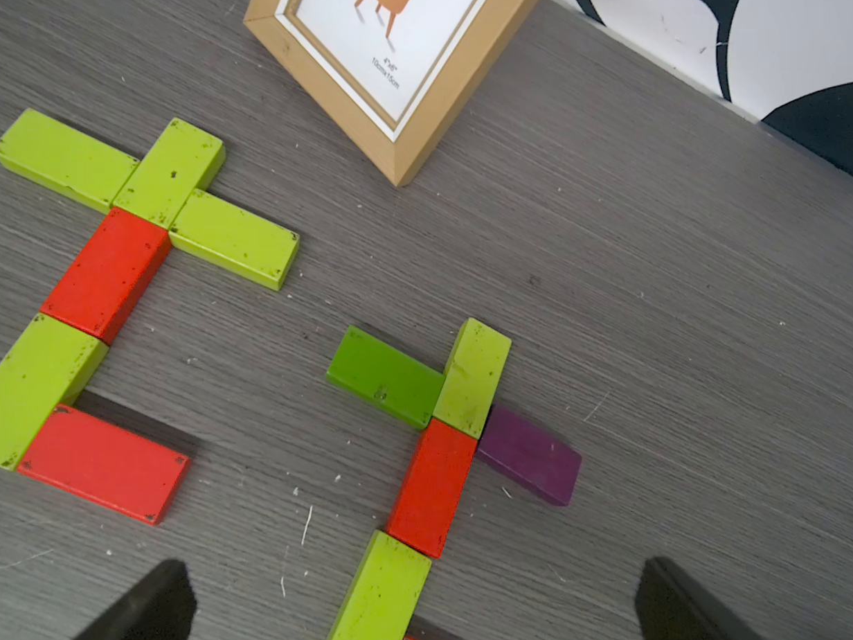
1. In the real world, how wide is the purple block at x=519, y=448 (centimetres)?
~3.1 centimetres.
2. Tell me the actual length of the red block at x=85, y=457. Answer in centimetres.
~6.1 centimetres.
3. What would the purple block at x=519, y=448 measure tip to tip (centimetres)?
~5.8 centimetres.
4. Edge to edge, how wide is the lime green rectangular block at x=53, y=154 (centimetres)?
~3.3 centimetres.
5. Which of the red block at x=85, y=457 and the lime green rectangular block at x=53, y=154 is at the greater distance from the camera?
The lime green rectangular block.
